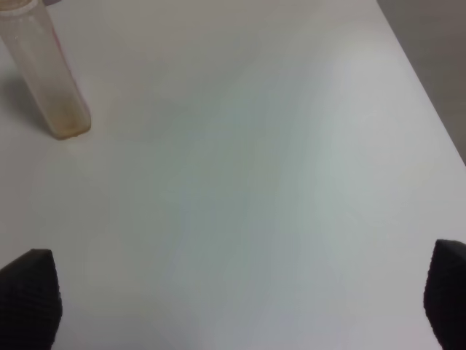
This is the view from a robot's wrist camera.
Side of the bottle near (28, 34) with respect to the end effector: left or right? Left.
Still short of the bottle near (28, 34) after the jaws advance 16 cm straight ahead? Yes.
